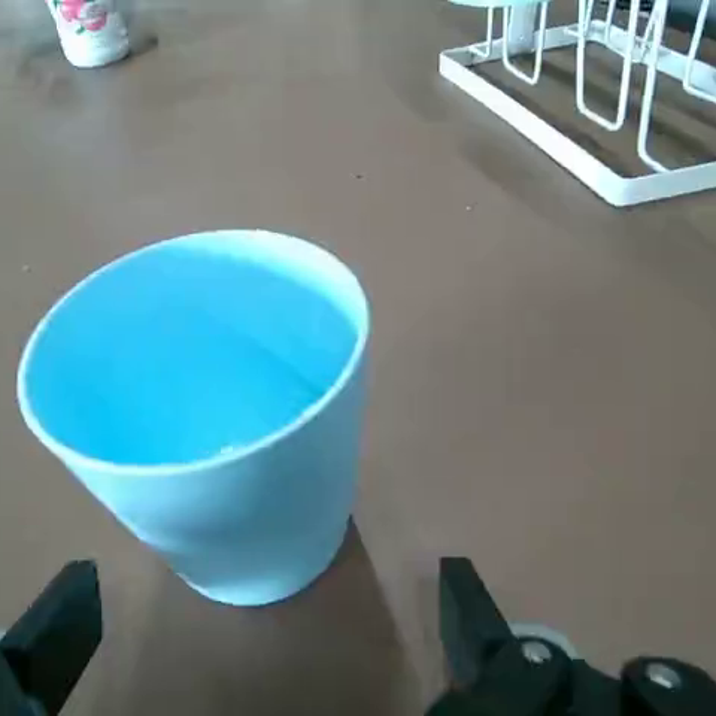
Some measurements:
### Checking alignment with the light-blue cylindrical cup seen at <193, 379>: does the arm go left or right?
It's left for the light-blue cylindrical cup seen at <193, 379>.

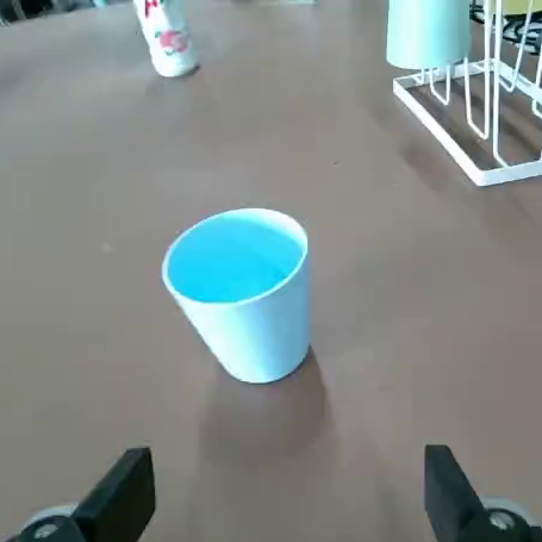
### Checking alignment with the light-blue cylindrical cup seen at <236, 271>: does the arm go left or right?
It's left for the light-blue cylindrical cup seen at <236, 271>.

